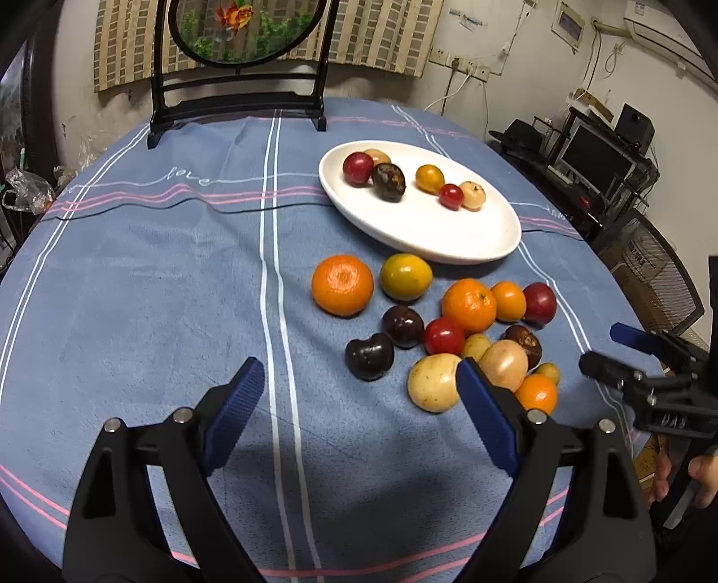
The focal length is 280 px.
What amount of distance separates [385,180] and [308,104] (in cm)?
33.7

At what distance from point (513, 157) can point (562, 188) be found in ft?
1.201

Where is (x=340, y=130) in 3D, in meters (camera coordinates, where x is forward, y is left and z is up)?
(0.475, 0.035, 0.298)

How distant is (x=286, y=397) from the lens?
157 millimetres

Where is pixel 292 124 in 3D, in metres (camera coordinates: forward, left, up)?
(0.472, 0.131, 0.319)

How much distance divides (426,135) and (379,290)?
44.7 cm

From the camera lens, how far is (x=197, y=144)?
357mm

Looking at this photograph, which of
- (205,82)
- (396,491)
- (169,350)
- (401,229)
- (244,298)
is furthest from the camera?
(205,82)

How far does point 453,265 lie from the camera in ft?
0.865

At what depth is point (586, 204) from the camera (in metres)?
0.784

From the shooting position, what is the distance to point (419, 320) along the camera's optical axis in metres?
0.188

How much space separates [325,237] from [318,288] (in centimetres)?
8.1

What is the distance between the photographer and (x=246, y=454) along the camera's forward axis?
125 millimetres

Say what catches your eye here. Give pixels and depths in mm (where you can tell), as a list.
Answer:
- monitor (596, 162)
- black stand (238, 108): 434 mm
- white plate (448, 251)
- mesh chair (659, 278)

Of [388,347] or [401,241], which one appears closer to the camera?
[388,347]

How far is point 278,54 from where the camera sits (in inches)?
14.77

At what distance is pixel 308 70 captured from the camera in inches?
34.44

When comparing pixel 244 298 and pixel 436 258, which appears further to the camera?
pixel 436 258
